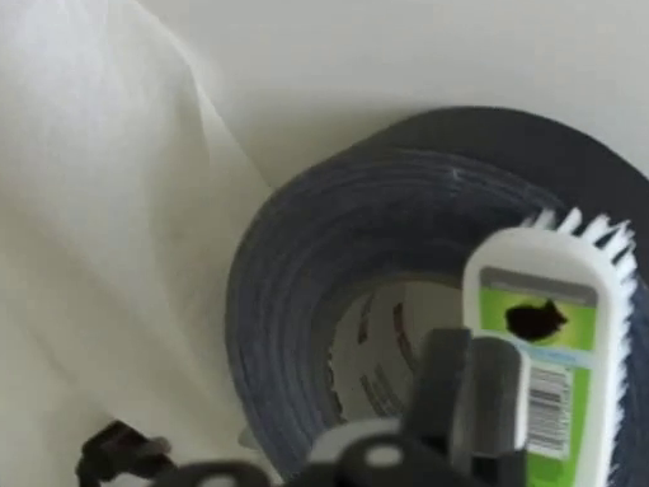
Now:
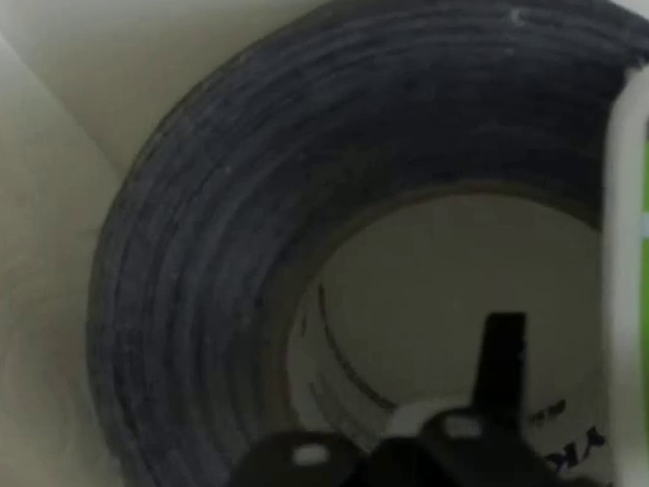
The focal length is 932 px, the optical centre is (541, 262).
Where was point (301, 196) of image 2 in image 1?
[334, 264]
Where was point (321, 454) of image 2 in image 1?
on the gripper
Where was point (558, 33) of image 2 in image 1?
[483, 188]
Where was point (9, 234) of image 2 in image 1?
[217, 242]
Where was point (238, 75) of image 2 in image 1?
[300, 187]
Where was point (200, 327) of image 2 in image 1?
[281, 330]
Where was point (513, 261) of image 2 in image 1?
hidden
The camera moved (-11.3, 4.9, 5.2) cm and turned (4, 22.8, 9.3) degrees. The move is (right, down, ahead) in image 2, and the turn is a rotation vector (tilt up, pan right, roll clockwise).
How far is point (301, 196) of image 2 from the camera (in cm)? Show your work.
Match in image 1: (334, 264)
Lens distortion: small
Corrected for the turn = (334, 264) rotated by (-4, -22.8, -9.3) degrees = (-110, 411)
Disparity in x = -110 − 301 = -411 px
Pixels from centre = -110 − 541 = -651 px
Depth = (focal length × move right − pixels from centre × move ahead) ÷ disparity = (932 × (-11.3) − (-651) × 5.2) ÷ (-411) = (-10531.6 − (-3385.2)) ÷ (-411) = -7146.4 ÷ (-411) = 17.4 cm
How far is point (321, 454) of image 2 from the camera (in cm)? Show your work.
Match in image 1: it moves with the camera, so can't triangulate
Depth ≈ 11.3 cm
